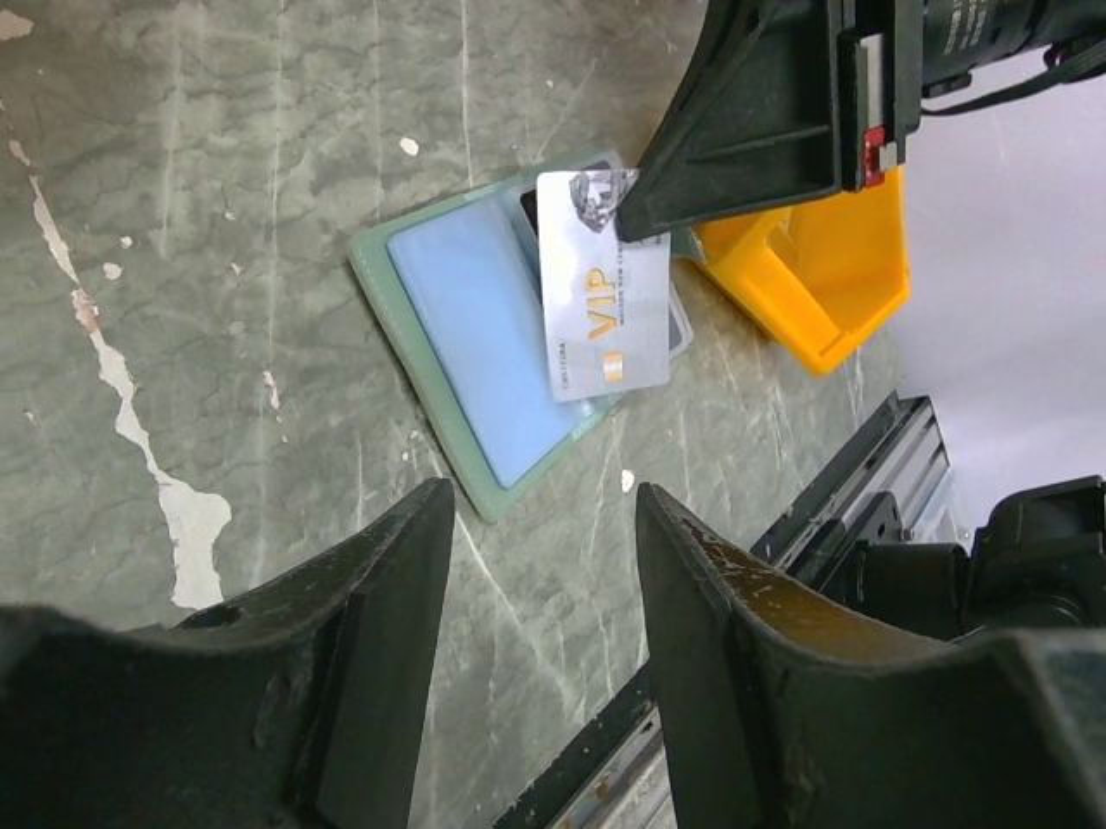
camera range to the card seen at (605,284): 0.26m
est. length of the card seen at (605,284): 0.08m
